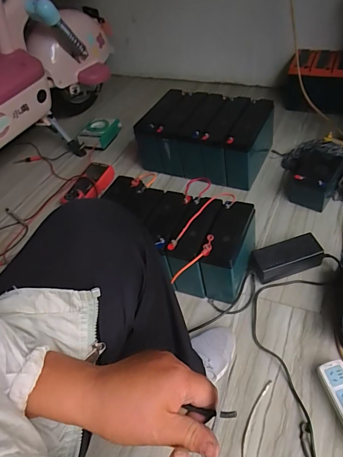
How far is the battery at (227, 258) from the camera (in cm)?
82.1
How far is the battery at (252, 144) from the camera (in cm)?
112.8
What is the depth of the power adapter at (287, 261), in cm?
86.5
